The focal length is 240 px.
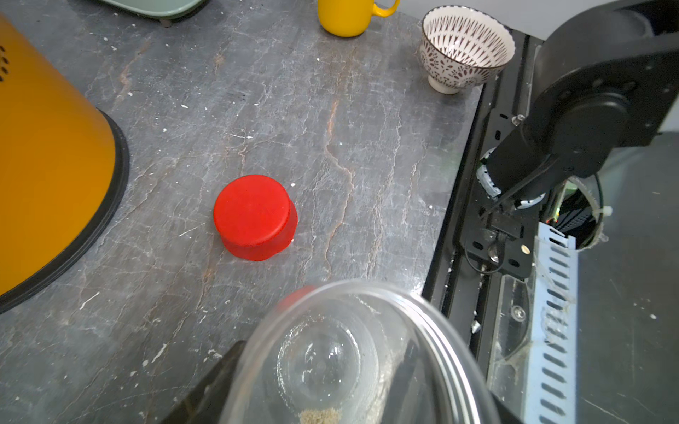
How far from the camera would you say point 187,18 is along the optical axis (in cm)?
34.9

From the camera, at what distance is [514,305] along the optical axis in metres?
0.21

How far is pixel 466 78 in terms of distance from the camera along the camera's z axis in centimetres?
27.5

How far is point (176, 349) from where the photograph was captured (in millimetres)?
184

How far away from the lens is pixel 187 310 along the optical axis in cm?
19.5

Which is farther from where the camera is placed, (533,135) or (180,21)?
(180,21)

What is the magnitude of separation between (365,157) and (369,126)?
44mm

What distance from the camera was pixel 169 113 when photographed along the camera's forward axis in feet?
0.91

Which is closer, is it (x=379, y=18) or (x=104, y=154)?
(x=104, y=154)

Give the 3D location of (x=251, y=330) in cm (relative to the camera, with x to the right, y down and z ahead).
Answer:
(-7.0, 8.9, 19.4)

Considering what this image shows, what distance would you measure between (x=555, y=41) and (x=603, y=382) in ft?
0.83

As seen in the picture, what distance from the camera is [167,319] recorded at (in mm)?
191

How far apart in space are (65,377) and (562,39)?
420 millimetres

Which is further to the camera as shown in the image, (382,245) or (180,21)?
(180,21)

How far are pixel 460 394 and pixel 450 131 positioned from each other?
29.4cm

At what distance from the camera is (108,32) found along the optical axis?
323 mm

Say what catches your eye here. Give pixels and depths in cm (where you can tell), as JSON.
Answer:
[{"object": "clear jar", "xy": [367, 312]}, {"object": "red cap", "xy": [255, 216], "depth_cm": 20.1}, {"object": "table", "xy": [330, 128], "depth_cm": 28.7}, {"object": "patterned bowl", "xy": [463, 70], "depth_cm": 26.5}, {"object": "yellow cup", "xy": [345, 17], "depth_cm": 33.0}]

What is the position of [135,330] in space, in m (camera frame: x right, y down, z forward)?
(-0.159, 0.086, 0.187)
